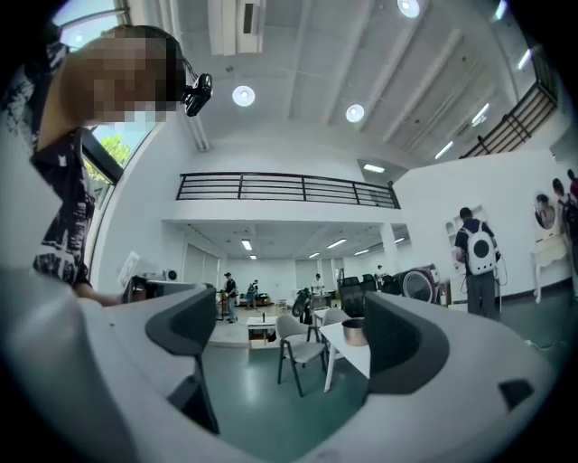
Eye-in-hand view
**Question:** Compared with the point at [191, 218], is the point at [191, 184] closer to the camera? (yes/no)
**Answer:** no

**Question:** What is the depth value of the point at [181, 230]?
**Answer:** It's about 309 cm away.

**Question:** Say the depth of the point at [335, 120].
**Answer:** Estimated at 419 cm.

**Question:** depth of the point at [290, 160]
**Answer:** Approximately 363 cm.

**Question:** What's the camera's distance to the point at [197, 169]?
**Answer:** About 312 cm.

